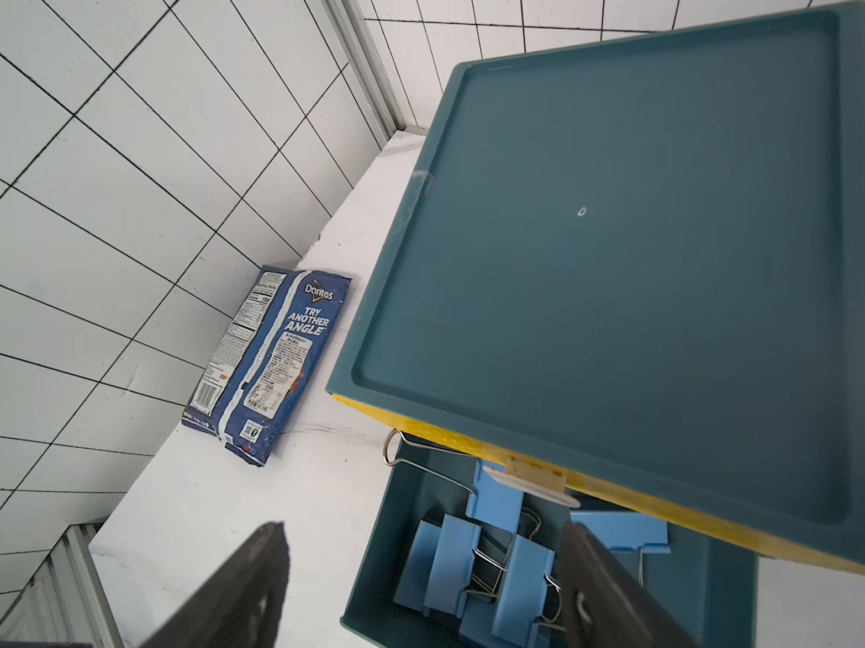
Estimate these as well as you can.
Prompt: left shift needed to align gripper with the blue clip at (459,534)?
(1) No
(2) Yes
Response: 1

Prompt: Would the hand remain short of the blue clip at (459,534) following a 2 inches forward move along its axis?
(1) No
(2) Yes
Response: 2

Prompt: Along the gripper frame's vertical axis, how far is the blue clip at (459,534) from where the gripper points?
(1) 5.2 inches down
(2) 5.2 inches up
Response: 1

